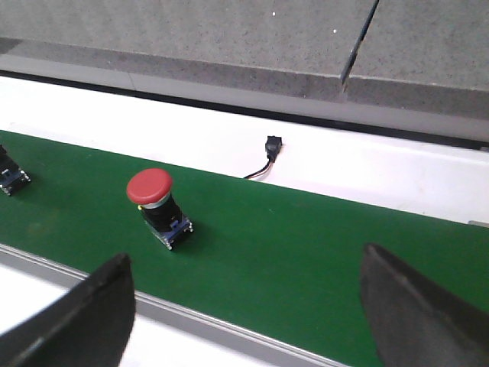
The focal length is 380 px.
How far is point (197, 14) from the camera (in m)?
0.627
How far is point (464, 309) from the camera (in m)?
0.076
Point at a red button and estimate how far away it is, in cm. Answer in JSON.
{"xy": [150, 185], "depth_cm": 29.7}
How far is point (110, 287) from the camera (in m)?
0.096
